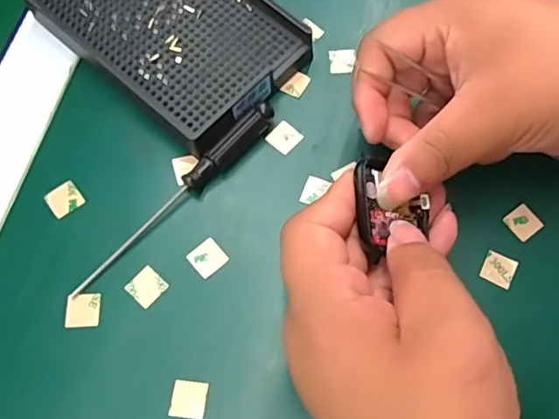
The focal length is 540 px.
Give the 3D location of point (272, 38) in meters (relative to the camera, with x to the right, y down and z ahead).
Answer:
(-0.004, -0.094, 0.295)

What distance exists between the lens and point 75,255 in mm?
271

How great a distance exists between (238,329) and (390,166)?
4.12 inches

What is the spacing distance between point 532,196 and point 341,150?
4.05 inches

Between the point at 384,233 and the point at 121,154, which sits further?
the point at 121,154

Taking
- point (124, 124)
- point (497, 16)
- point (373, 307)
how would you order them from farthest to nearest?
1. point (124, 124)
2. point (497, 16)
3. point (373, 307)

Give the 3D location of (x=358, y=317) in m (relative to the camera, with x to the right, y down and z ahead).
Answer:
(0.027, 0.036, 0.179)

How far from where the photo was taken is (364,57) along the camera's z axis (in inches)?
9.43

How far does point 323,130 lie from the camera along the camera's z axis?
0.290 m

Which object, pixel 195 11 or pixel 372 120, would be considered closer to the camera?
pixel 372 120

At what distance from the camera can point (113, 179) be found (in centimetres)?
28.5

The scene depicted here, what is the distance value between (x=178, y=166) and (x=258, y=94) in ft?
0.183

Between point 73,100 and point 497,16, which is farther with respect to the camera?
point 73,100

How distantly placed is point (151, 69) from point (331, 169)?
0.359 ft

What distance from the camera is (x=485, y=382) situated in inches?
6.54

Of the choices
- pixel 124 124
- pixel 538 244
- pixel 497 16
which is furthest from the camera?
pixel 124 124

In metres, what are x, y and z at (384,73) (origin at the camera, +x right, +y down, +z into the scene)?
(0.048, -0.062, 0.241)

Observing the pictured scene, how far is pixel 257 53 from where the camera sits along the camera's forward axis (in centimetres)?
29.2

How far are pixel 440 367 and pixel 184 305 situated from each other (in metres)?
0.135

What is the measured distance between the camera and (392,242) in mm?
217

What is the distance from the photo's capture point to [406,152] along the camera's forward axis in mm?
227

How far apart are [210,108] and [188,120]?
0.013 metres

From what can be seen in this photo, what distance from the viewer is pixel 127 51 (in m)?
0.295
